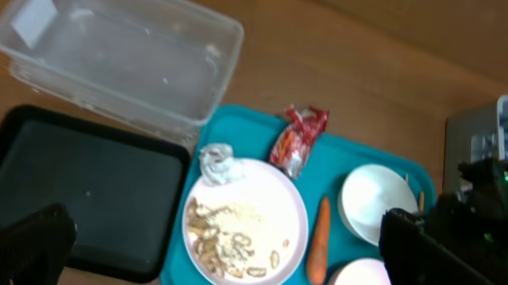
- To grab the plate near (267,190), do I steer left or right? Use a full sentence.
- To bring the tool in line with the plate near (267,190), nudge it right.
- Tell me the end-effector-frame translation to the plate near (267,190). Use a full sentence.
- In the end effector's own frame, reaching the plate near (267,190) takes a move of 6.3 centimeters to the right, 26.5 centimeters down and 32.3 centimeters forward.
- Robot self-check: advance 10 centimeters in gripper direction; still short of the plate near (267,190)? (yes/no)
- yes
